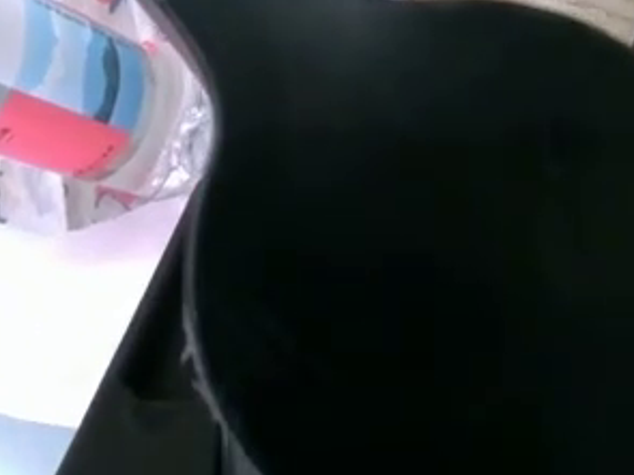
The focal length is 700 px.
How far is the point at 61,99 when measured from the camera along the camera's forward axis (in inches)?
8.42

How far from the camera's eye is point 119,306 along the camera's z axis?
0.225 m

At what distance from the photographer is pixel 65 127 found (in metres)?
0.221

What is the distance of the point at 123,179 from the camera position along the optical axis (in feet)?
0.828

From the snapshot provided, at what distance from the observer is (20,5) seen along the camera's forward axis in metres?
0.200

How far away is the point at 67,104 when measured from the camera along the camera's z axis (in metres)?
0.217

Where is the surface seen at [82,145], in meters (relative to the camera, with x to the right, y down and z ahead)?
(-0.078, -0.031, 0.230)

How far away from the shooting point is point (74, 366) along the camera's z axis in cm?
25.0

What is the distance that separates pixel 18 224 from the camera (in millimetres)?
304

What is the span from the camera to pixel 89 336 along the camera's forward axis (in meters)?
0.237
